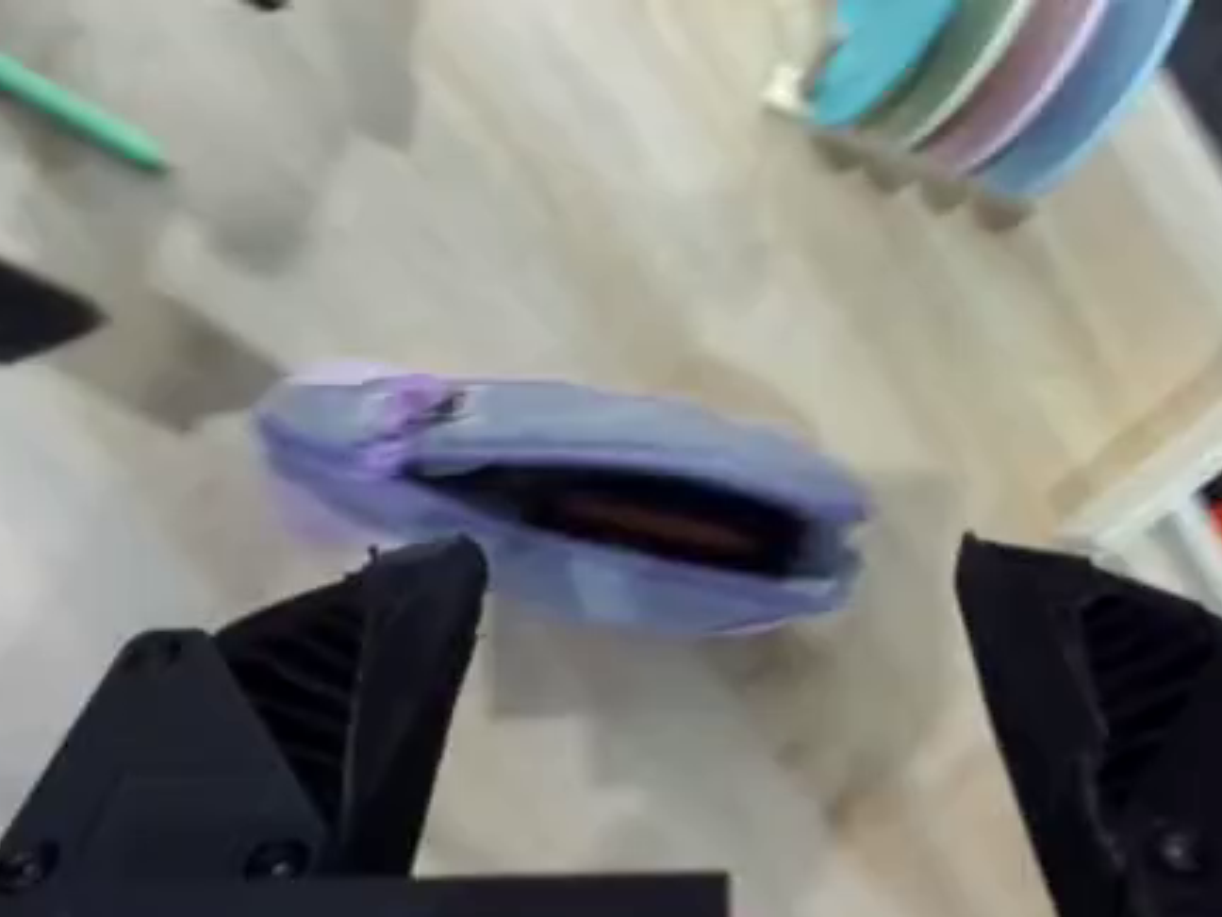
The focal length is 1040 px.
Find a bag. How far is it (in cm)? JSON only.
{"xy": [660, 522], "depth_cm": 38.0}
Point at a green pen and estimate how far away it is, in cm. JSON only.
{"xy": [69, 114], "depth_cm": 38.9}
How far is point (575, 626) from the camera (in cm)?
42.8
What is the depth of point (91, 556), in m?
0.40
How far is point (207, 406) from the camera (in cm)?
40.5
